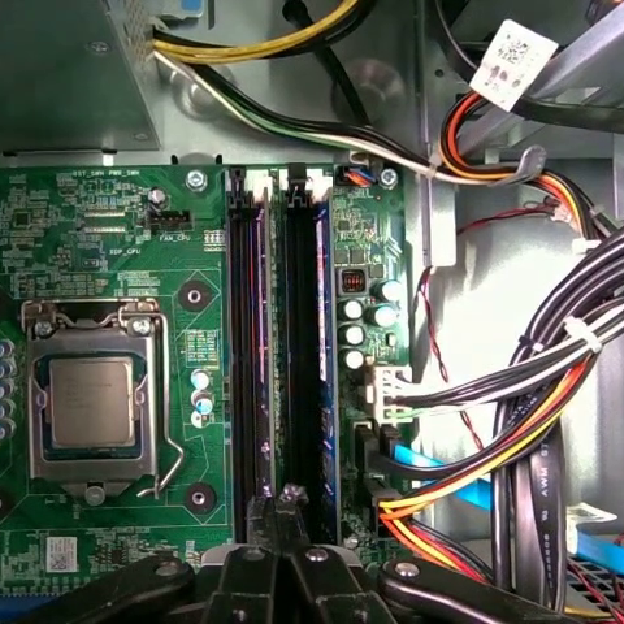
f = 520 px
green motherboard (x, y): (73, 209)
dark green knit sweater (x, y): no dark green knit sweater in view
